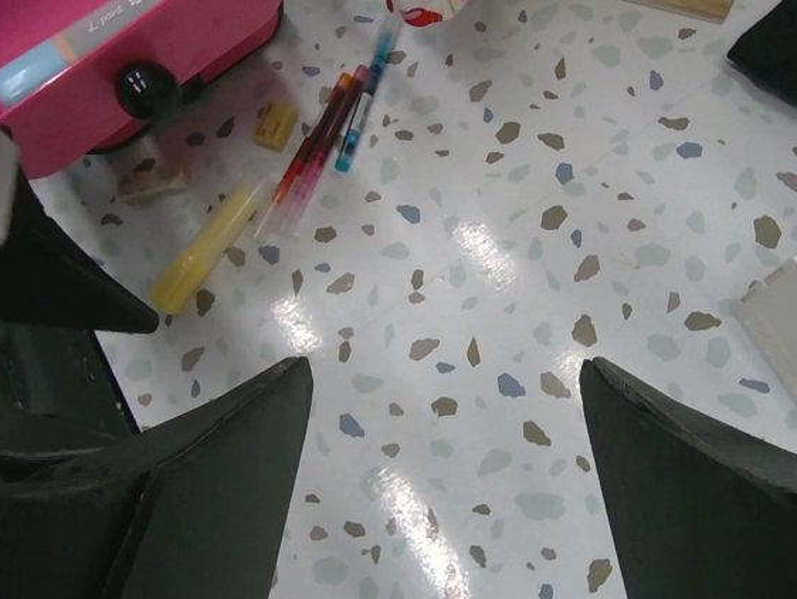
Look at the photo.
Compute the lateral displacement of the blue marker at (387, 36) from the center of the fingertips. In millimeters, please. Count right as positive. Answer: -45
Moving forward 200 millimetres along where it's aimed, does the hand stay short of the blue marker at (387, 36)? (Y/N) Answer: Y
